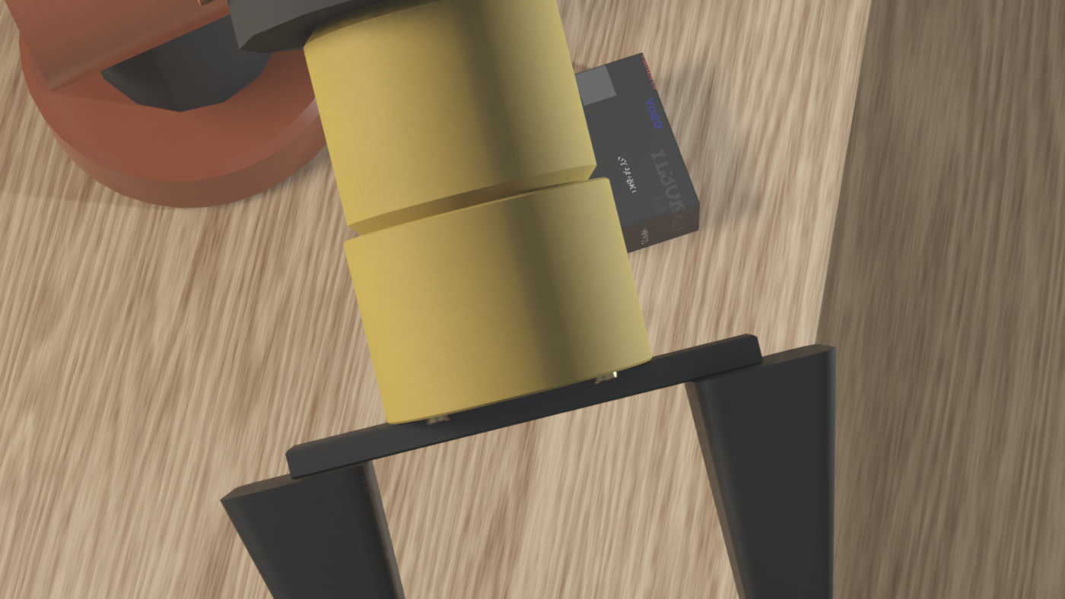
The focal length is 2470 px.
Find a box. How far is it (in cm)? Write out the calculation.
Location: (637, 153)
Opposite edges: (596, 67), (663, 241)
Apparent span = sqrt((663 - 596)^2 + (241 - 67)^2) = 186 px
Physical span: about 7.2 cm
Distance = focal length * physical span / apparent span = 2470 * 7.2 / 186 = 95.6 cm
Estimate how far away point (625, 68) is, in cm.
95.0
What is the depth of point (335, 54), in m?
0.49
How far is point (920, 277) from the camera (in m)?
1.79
